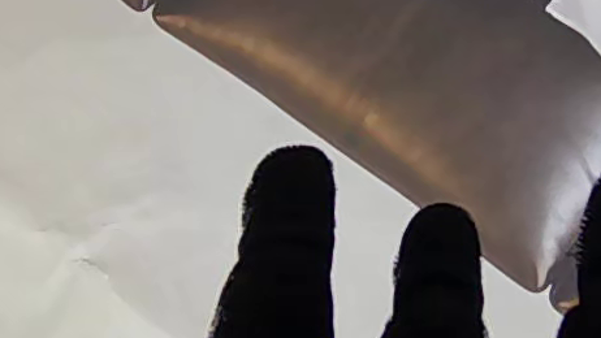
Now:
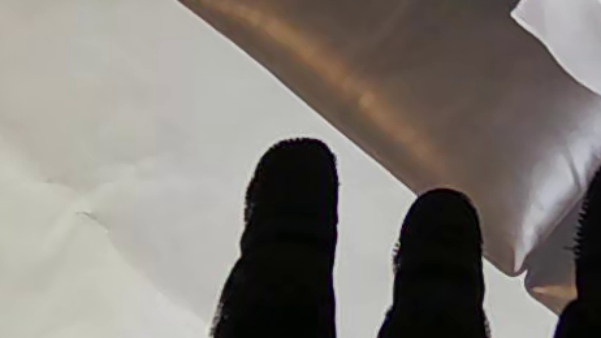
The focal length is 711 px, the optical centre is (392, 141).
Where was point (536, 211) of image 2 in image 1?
[555, 222]
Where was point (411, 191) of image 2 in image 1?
[416, 207]
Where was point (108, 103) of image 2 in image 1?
[101, 143]
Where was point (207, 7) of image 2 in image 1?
[198, 37]
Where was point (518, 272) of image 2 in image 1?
[542, 287]
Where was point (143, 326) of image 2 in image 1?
out of view
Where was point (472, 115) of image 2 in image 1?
[482, 128]
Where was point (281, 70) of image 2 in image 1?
[280, 97]
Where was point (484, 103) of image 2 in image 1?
[493, 115]
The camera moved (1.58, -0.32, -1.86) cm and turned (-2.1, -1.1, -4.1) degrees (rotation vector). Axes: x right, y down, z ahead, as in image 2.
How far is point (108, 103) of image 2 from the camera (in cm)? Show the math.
In image 1: (101, 143)
Lens distortion: small
Corrected for the turn = (101, 143) rotated by (2.1, 1.1, 4.1) degrees = (118, 97)
Parallax in x = 118 − 108 = 10 px
Pixels from centre = 118 − 392 = -274 px
Depth = (focal length × move right − pixels from centre × move ahead) ÷ parallax = (711 × 1.58 − (-274) × (-1.86)) ÷ 10 = (1123.38 − 509.64) ÷ 10 = 613.74 ÷ 10 = 61.4 cm
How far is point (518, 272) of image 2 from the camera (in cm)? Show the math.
In image 1: (542, 287)
Lens distortion: small
Corrected for the turn = (542, 287) rotated by (2.1, 1.1, 4.1) degrees = (545, 271)
Parallax in x = 545 − 518 = 27 px
Pixels from centre = 545 − 392 = 153 px
Depth = (focal length × move right − pixels from centre × move ahead) ÷ parallax = (711 × 1.58 − 153 × (-1.86)) ÷ 27 = (1123.38 − (-284.58)) ÷ 27 = 1407.96 ÷ 27 = 52.1 cm
